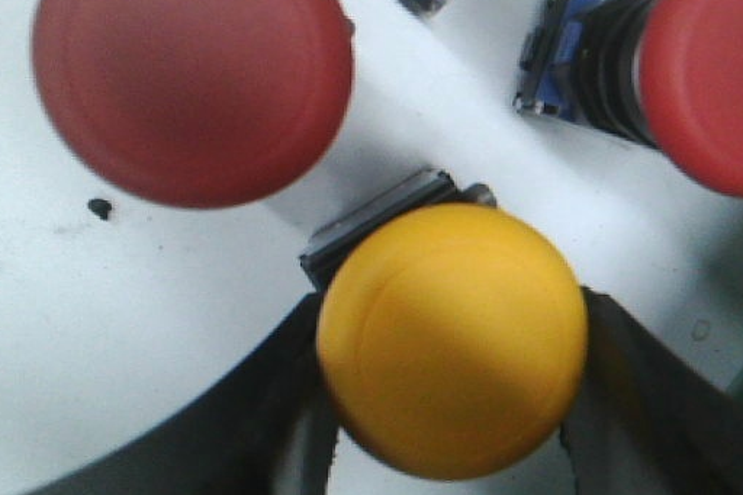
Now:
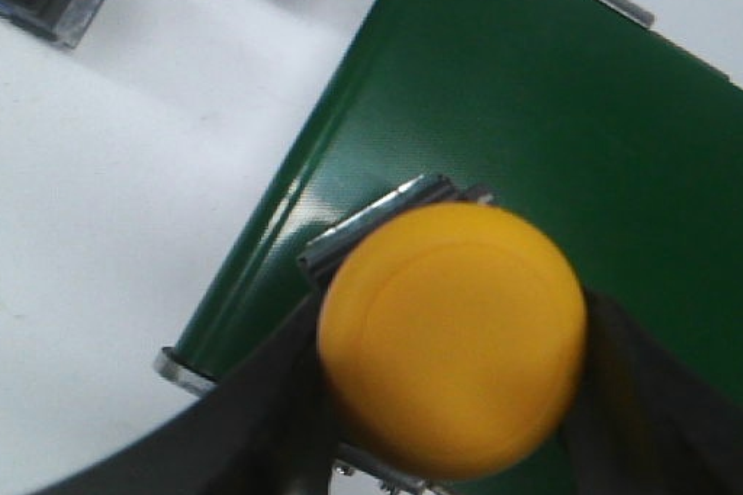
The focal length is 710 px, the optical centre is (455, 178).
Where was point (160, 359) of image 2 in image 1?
out of view
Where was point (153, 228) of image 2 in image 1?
hidden
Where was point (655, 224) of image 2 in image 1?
out of view
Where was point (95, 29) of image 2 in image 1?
hidden
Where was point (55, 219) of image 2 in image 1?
hidden
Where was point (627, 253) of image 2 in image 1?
out of view
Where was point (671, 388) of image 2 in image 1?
on the gripper
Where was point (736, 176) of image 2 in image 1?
out of view
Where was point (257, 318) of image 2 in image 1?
out of view
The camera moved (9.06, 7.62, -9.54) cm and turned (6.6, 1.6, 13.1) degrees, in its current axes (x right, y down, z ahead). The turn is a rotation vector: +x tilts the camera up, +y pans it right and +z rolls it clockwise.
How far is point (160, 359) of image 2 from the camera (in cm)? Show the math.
Match in image 1: out of view, so can't triangulate
Estimated depth: about 19.5 cm
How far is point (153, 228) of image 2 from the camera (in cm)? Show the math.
Match in image 1: hidden, so can't triangulate
Estimated depth: about 25.8 cm
